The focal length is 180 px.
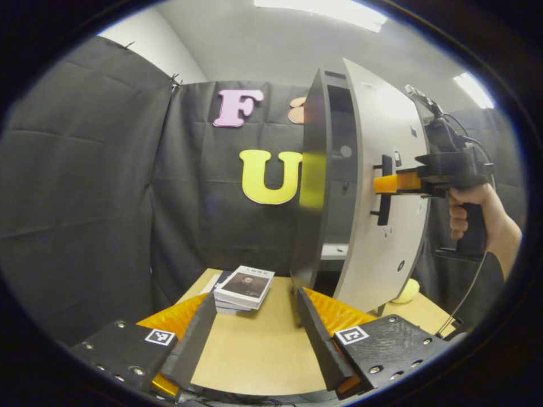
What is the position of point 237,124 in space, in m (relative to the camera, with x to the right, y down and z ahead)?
(-0.172, -0.481, 0.863)

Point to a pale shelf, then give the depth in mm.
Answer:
(333, 251), 455 mm

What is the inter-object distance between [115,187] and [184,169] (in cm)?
36.2

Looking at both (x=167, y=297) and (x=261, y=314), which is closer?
(x=261, y=314)

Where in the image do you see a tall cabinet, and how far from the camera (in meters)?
[314,186], 0.498 meters

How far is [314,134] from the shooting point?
0.505 meters

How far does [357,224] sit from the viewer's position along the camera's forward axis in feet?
0.818

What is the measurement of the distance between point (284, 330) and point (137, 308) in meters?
0.717

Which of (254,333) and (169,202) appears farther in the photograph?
(169,202)

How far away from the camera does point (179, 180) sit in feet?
2.626

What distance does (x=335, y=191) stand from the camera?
68.1cm

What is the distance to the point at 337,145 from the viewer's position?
2.230 ft

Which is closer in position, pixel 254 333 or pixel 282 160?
pixel 254 333

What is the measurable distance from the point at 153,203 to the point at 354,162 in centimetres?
96.6

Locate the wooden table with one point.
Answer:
[255, 355]

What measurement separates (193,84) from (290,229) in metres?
1.149

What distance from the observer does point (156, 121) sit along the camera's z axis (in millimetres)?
744

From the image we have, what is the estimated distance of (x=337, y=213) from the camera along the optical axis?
2.247 feet

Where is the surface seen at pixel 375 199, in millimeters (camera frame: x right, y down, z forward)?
(169, -8, 258)

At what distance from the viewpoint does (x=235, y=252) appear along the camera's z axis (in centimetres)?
86.3
